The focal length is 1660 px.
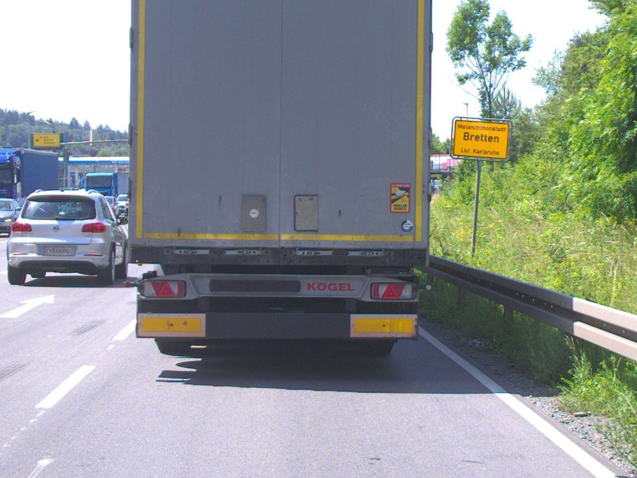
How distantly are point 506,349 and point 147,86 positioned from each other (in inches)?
220

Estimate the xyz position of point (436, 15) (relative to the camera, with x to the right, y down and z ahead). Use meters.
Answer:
(0.98, -1.84, 13.77)

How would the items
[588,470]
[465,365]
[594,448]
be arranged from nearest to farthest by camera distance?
[588,470]
[594,448]
[465,365]

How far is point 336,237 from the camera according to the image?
45.2 feet

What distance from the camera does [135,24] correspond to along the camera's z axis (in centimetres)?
1370

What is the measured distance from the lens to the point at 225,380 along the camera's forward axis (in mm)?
14214

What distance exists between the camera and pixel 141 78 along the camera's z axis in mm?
13743

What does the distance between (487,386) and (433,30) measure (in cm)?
302

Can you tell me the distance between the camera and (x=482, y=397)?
43.8 feet

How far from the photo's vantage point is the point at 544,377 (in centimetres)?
1492

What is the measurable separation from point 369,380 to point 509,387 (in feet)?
3.99

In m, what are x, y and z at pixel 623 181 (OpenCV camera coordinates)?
(5.13, -0.96, 28.01)

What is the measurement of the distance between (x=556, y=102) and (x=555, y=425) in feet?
171

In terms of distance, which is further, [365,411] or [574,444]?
[365,411]

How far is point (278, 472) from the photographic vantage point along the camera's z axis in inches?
372

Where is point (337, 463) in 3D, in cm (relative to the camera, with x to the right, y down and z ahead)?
(11, 132, 984)

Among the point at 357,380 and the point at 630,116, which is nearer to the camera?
the point at 357,380

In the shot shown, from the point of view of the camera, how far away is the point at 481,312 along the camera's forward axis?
19.2 metres

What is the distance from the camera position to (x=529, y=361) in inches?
649

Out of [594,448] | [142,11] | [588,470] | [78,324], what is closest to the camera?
[588,470]

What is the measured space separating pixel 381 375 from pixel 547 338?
211cm

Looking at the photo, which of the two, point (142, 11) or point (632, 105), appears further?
point (632, 105)

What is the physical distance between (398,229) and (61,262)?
15.4 metres
